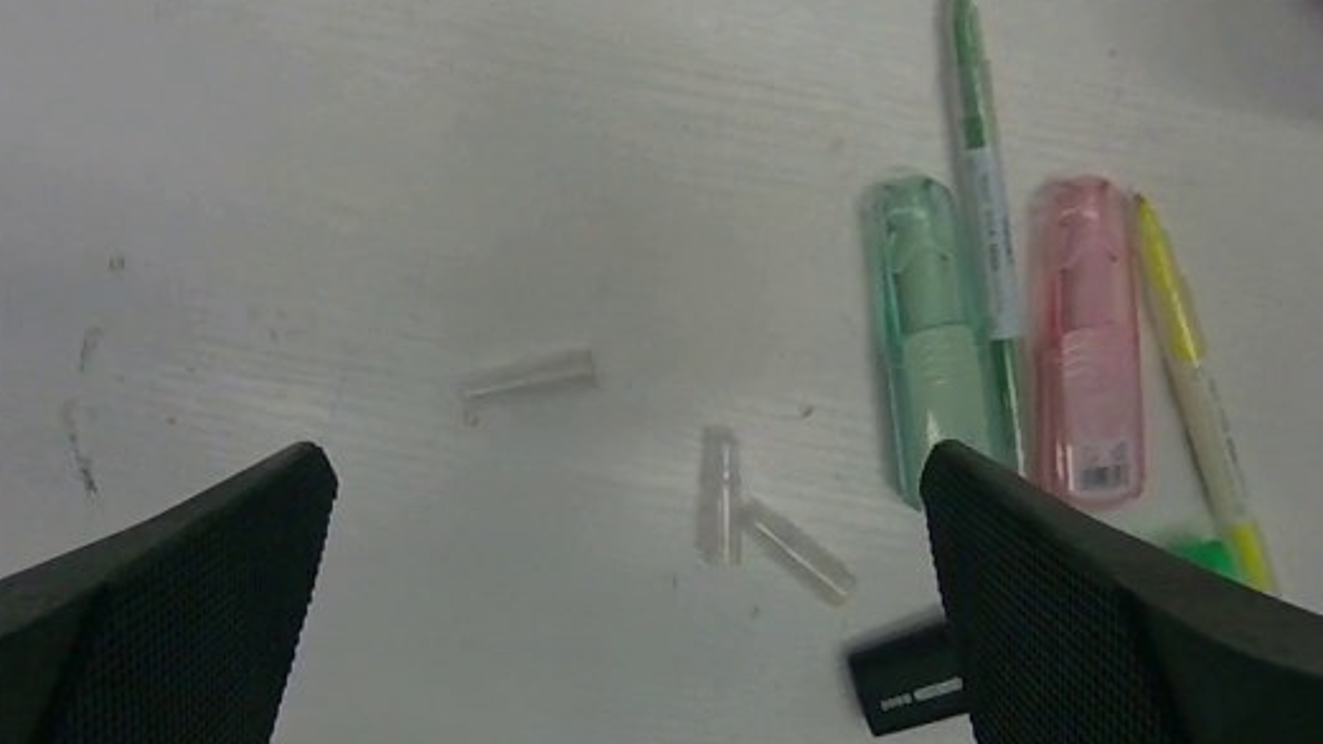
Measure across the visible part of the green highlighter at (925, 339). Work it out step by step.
True size ~ 2.4 cm
Endpoints: (882, 345), (980, 333)
Apparent size = sqrt((980 - 882)**2 + (345 - 333)**2) = 99 px
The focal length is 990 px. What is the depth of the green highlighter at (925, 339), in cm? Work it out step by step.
Distance from the camera = focal length * true size / apparent size = 990 * 2.4 / 99 = 24.0 cm
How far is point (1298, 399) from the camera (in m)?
0.267
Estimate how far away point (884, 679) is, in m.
0.259
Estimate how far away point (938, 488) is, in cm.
14.5
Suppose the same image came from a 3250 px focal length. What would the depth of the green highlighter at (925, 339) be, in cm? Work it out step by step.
Distance from the camera = focal length * true size / apparent size = 3250 * 2.4 / 99 = 78.8 cm
